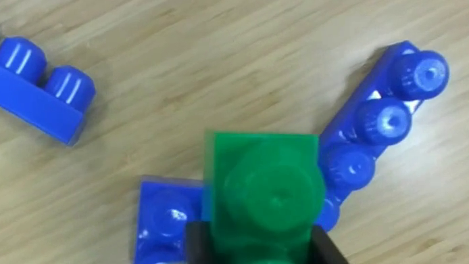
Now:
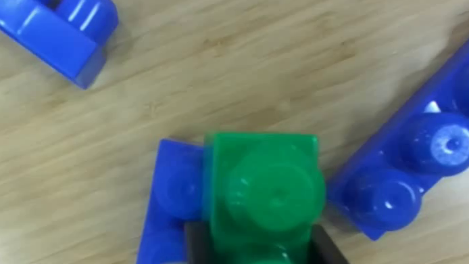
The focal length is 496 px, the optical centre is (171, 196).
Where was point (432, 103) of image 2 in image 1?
[340, 134]
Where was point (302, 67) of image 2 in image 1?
[241, 113]
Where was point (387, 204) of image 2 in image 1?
hidden
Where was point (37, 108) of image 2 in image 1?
[32, 164]
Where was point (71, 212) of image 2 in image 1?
[69, 246]
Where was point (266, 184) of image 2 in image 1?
moved
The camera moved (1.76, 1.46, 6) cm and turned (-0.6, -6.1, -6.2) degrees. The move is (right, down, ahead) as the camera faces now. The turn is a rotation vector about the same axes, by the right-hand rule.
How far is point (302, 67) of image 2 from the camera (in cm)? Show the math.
Same point in image 1: (241, 113)
Lens distortion: small
With the camera's turn undone = (241, 113) rotated by (0.6, 6.1, 6.2) degrees = (305, 117)
Shift in y = 117 - 67 = 50 px
Pixels from centre = 117 - 196 = -79 px
Depth = (focal length * move down - pixels from centre * move ahead) / shift = (496 * 1.46 - (-79) * 6) / 50 = (724.16 - (-474)) / 50 = 1198.16 / 50 = 24.0 cm
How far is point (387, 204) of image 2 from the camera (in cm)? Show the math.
Same point in image 1: hidden, so can't triangulate
Estimated depth ~ 20.4 cm
